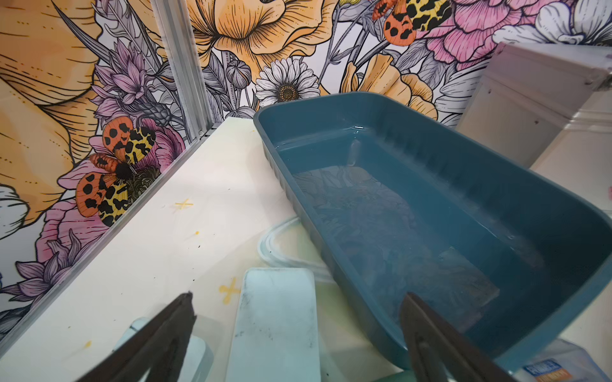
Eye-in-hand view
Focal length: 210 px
[INFO] sideways alignment to the blue bin at (424, 216): Right 6 inches
[INFO] the blue bin at (424, 216) forward distance from tips along the approach axis: 7 inches
